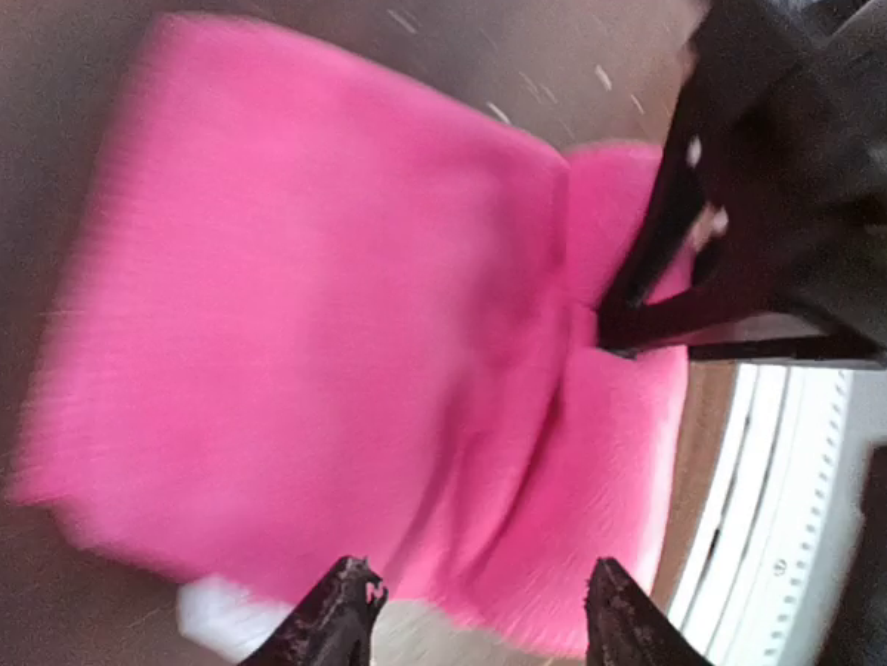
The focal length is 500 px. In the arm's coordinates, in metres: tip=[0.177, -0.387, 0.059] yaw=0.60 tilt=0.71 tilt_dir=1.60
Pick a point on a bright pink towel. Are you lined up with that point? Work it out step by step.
Bright pink towel: pixel (320, 354)
Spot straight below the gripper: (408, 530)
Offset right in the picture ≈ -0.027 m
Offset up in the picture ≈ 0.051 m
Picture right, in the arm's axes = (cos(yaw), sin(yaw)) = (cos(0.60), sin(0.60)) = (0.825, 0.565)
Picture up, in the arm's axes = (-sin(yaw), cos(yaw)) = (-0.565, 0.825)
Move = offset right × picture right + offset up × picture up = -0.027 × (0.825, 0.565) + 0.051 × (-0.565, 0.825) = (-0.051, 0.027) m
Target = tip + move = (0.177, -0.387) + (-0.051, 0.027) = (0.126, -0.360) m
Length of the move = √((-0.051)² + 0.027²) = 0.058 m
Lined up (within 0.02 m)? 0.058 ≥ 0.02, so no
